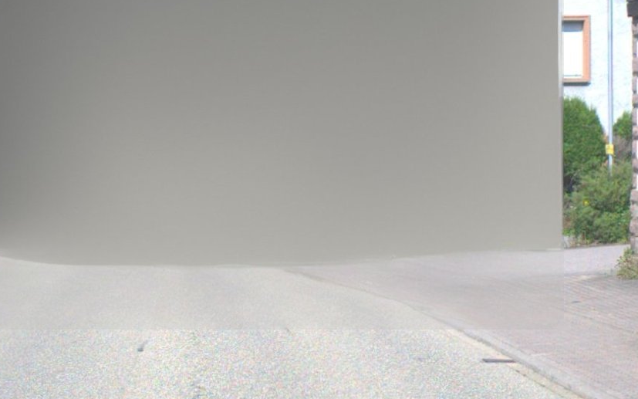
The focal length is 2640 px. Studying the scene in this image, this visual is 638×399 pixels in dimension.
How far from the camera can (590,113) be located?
64.6 metres

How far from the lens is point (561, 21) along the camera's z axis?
227 ft

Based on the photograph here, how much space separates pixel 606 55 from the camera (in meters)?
69.7

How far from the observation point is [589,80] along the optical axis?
228 feet

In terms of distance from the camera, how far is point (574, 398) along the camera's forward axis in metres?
20.7

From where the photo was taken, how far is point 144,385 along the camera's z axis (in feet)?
69.2

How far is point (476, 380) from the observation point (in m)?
22.6
